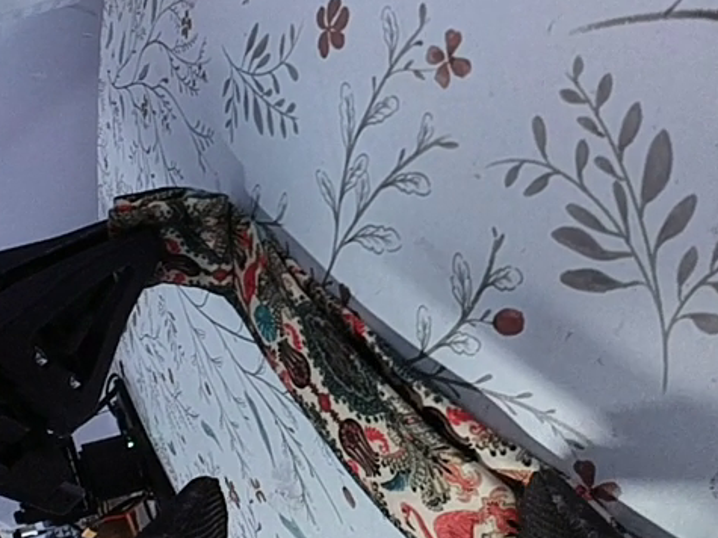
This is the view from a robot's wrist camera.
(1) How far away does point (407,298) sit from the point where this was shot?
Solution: Around 125 millimetres
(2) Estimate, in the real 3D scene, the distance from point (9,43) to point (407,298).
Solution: Around 521 millimetres
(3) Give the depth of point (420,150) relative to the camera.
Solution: Around 112 millimetres
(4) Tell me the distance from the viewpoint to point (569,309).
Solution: Around 89 millimetres
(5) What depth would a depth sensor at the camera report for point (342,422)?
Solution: Around 142 millimetres
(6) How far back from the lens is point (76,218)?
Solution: Around 545 millimetres
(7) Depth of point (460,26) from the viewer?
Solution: Around 96 millimetres
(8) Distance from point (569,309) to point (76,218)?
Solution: Around 592 millimetres
